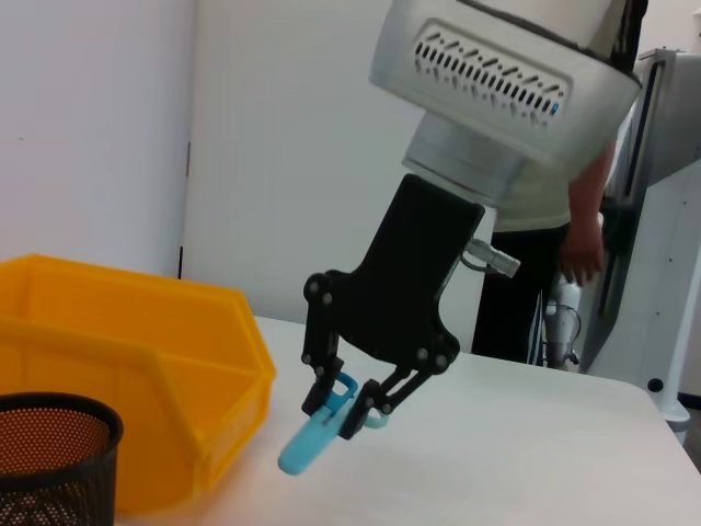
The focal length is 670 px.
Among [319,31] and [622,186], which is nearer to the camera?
[319,31]

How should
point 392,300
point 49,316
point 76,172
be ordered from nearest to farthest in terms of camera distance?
point 392,300 < point 49,316 < point 76,172

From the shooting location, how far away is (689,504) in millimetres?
525

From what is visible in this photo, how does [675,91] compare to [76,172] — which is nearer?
[76,172]

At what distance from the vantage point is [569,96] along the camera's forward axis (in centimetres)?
25.8

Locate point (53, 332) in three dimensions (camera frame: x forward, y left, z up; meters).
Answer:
(0.396, 0.171, -0.039)

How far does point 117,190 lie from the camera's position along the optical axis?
72.5 cm

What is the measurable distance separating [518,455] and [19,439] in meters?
0.391

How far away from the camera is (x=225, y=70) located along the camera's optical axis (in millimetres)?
835

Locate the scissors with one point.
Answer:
[315,435]

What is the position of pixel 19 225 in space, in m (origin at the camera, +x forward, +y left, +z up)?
(0.574, 0.276, 0.035)

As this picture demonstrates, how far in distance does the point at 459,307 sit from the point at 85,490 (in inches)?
23.58

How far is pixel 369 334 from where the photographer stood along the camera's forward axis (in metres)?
0.347

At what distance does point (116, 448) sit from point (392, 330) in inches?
5.69

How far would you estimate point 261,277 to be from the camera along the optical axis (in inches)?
34.80

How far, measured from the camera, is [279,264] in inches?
34.41

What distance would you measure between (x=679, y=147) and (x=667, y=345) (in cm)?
57.9

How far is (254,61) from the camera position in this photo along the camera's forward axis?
0.825 metres
